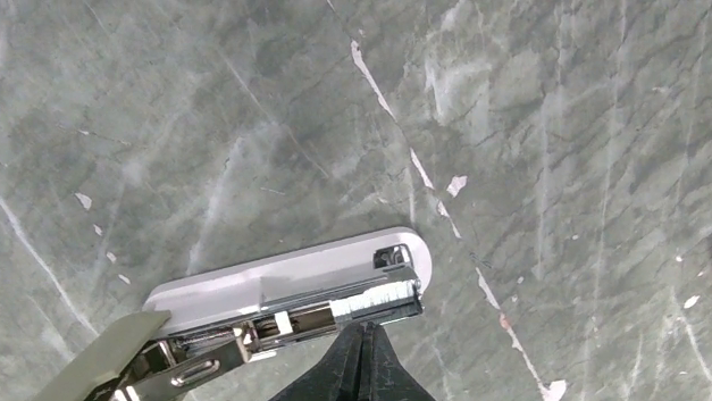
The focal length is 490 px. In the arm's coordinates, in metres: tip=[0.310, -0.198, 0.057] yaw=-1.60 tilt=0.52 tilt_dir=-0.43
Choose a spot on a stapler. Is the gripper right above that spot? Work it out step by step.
Stapler: at (222, 316)
Spot straight below the gripper: (354, 299)
Error right in the picture ≈ -0.044 m
Error up in the picture ≈ -0.001 m
Picture right, in the arm's axes = (cos(yaw), sin(yaw)) = (cos(-1.60), sin(-1.60)) = (-0.029, -1.000)
Picture up, in the arm's axes = (-sin(yaw), cos(yaw)) = (1.000, -0.029)
Move = error right · picture right + error up · picture up = -0.044 · (-0.029, -1.000) + (-0.001) · (1.000, -0.029) = (0.000, 0.044) m
Goal = tip + move = (0.310, -0.198) + (0.000, 0.044) = (0.310, -0.154) m
Distance to move = √(0.000² + 0.044²) = 0.044 m
Lined up (within 0.02 m)? 0.044 ≥ 0.02, so no
